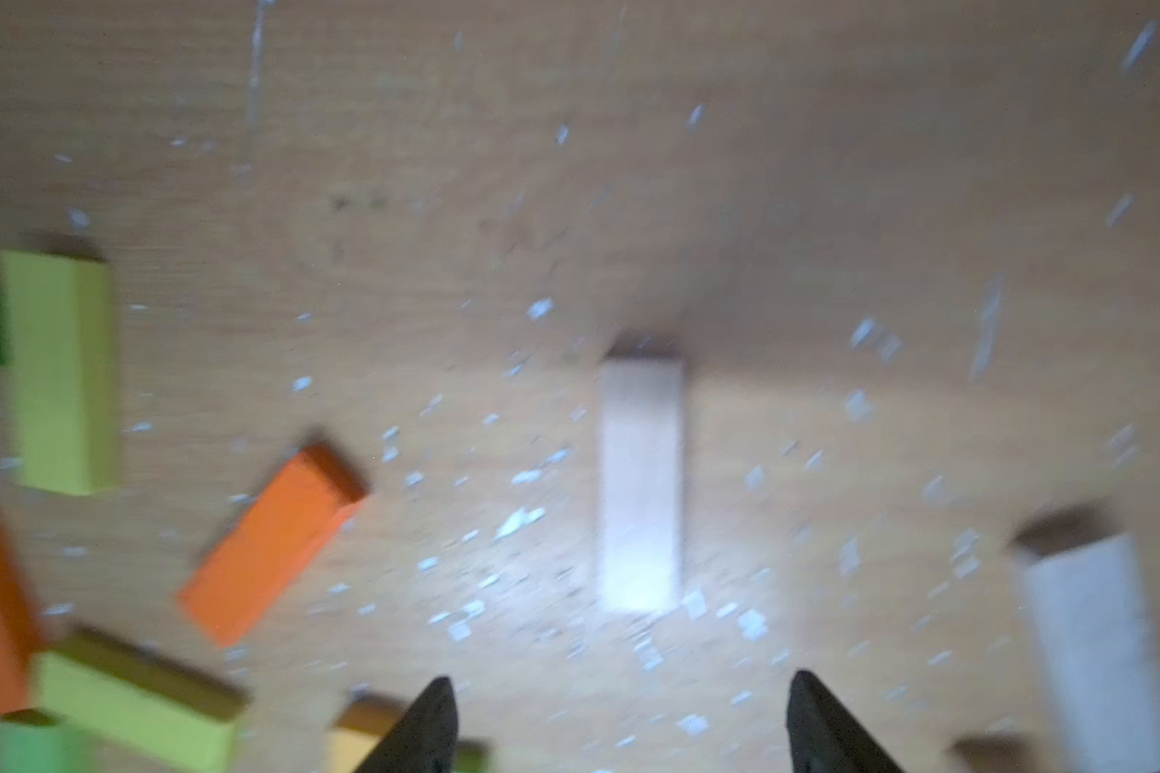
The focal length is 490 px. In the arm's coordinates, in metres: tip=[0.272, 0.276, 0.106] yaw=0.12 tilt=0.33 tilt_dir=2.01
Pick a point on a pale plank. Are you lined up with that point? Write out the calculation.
Pale plank: pixel (642, 475)
Where the gripper would land: (637, 530)
Offset right in the image ~ 0.001 m
Offset up in the image ~ 0.020 m
Image right, in the arm's axes = (cos(yaw), sin(yaw)) = (cos(0.12), sin(0.12)) = (0.993, 0.120)
Image up, in the arm's axes = (-sin(yaw), cos(yaw)) = (-0.120, 0.993)
Move = offset right * image right + offset up * image up = 0.001 * (0.993, 0.120) + 0.020 * (-0.120, 0.993) = (-0.001, 0.020) m
Goal = tip + move = (0.272, 0.276) + (-0.001, 0.020) = (0.271, 0.296) m
Distance to move = sqrt((-0.001)**2 + 0.020**2) = 0.02002 m
Lined up (within 0.02 m)? 0.02002 >= 0.02, so no
